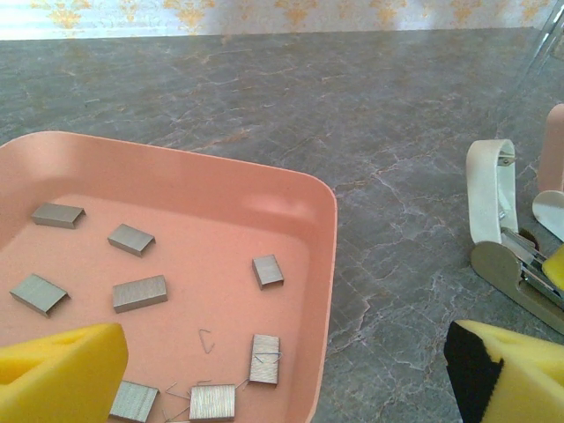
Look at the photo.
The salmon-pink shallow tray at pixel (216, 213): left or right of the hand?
left
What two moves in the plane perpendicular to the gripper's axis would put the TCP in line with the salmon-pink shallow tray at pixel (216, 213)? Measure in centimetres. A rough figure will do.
You'd move 4cm left and 2cm down.
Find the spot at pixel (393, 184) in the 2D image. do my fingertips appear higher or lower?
The fingertips are lower in the 2D image.
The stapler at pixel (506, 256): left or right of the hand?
right
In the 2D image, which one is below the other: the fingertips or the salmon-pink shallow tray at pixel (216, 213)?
In the 2D image, the fingertips are below the salmon-pink shallow tray at pixel (216, 213).
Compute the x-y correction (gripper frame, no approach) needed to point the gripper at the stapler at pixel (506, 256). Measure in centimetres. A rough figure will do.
Shift 12cm right and 3cm down.
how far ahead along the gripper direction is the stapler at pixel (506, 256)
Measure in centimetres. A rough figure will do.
Something like 9cm.
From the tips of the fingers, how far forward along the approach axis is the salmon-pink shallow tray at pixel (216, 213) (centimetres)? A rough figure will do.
Something like 12cm.
